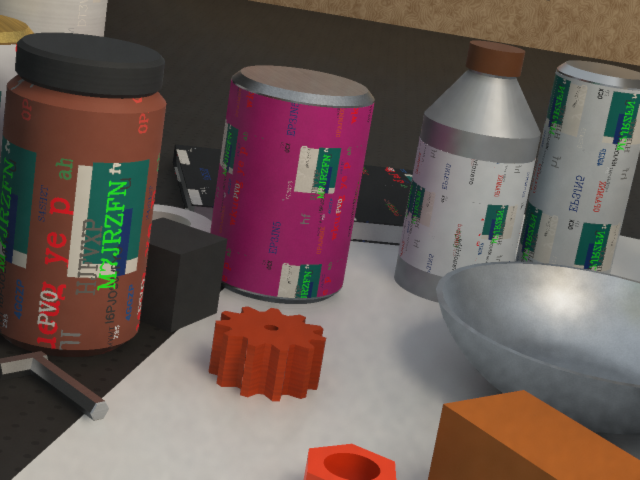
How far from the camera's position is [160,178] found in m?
0.849

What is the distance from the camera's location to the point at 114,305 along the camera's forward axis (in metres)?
0.553

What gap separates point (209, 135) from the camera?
3.230ft

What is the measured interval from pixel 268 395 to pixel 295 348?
0.91 inches

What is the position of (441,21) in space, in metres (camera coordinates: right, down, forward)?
(0.166, -0.299, 1.761)

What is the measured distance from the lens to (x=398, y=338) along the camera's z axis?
0.638 meters

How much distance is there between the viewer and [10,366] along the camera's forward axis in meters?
0.523

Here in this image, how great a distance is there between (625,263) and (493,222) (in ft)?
0.585

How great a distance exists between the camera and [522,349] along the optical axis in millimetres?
633

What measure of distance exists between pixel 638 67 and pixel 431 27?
0.937 ft

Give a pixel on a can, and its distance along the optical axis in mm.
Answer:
[290,181], 635 mm

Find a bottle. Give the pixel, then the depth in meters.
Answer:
[469, 172], 0.675 meters

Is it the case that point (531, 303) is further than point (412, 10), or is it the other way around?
point (412, 10)

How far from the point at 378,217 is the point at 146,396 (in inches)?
11.50

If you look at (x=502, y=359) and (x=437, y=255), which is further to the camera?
(x=437, y=255)

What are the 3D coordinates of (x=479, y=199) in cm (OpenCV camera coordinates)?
(8.4, -2.1, 67.9)

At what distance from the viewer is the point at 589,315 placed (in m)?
0.653

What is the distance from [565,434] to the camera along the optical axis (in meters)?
0.458

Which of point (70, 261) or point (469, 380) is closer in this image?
point (70, 261)
